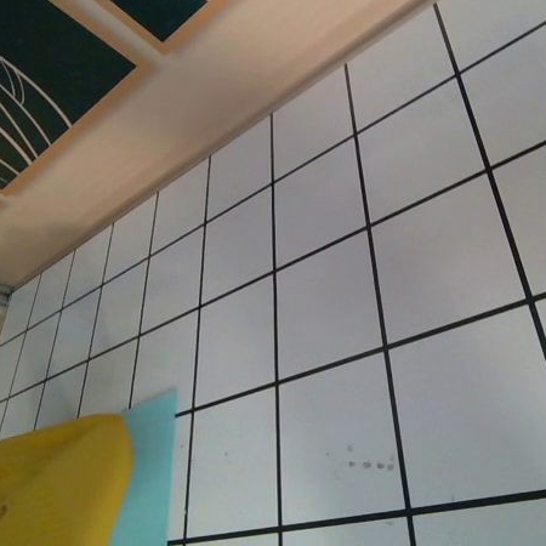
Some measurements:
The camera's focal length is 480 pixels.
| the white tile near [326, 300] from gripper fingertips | 0.28 m |
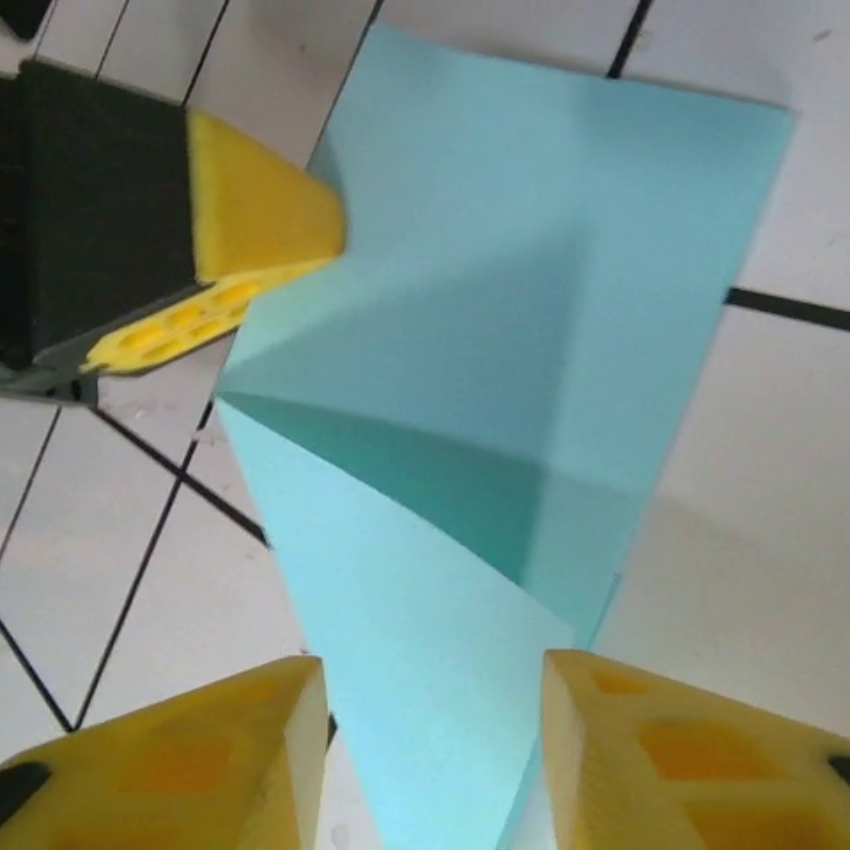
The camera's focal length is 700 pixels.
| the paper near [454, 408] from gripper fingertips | 0.09 m |
